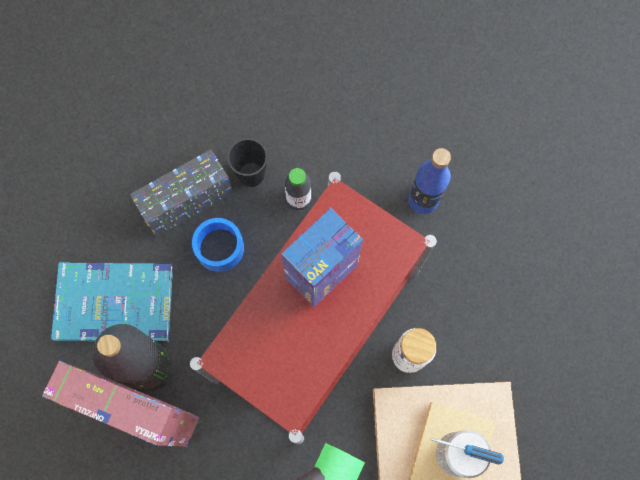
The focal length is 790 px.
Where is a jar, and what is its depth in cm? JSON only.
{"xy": [414, 350], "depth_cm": 133.1}
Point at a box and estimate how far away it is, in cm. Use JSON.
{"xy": [120, 406], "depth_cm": 115.7}
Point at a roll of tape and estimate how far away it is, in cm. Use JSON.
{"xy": [207, 229], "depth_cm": 150.3}
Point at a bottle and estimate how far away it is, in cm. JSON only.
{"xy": [132, 358], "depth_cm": 120.3}
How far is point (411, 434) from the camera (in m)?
1.40
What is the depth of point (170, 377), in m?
1.45
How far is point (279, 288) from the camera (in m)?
1.25
